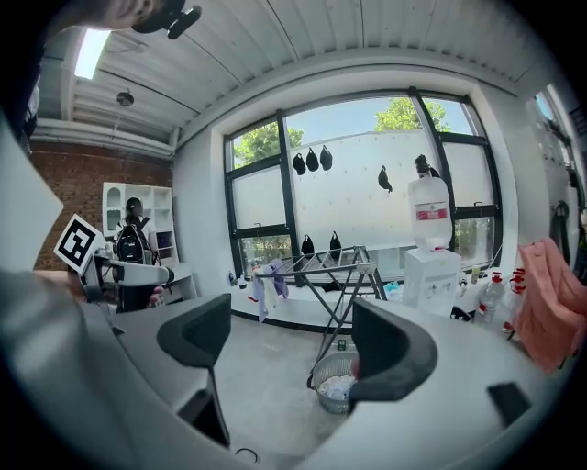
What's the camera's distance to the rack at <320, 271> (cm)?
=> 67 cm
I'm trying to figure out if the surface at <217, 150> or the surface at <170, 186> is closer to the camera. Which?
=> the surface at <217, 150>
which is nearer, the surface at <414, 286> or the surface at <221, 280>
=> the surface at <414, 286>
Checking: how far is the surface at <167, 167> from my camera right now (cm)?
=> 184 cm
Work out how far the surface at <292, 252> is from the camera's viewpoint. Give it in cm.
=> 153 cm
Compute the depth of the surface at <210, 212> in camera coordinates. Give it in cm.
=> 162 cm
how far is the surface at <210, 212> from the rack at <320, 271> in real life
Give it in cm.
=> 157 cm
